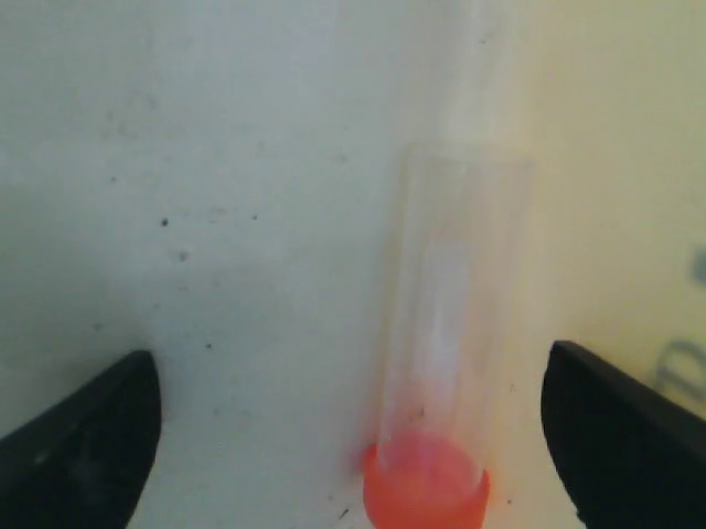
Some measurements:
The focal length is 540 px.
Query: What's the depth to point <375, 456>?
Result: Point <375, 456> sits 15.6cm from the camera.
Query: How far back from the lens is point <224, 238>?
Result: From where the picture was taken, point <224, 238> is about 11.9cm away.
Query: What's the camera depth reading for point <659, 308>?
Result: The range from the camera to point <659, 308> is 10.3cm.
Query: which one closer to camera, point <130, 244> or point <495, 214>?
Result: When point <130, 244> and point <495, 214> are compared by distance to the camera, the closer is point <130, 244>.
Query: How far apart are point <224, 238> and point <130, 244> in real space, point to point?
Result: From point <224, 238> to point <130, 244> it is 1.9cm.
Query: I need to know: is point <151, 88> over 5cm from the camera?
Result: Yes.
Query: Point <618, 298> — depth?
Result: Point <618, 298> has a depth from the camera of 11.1cm.
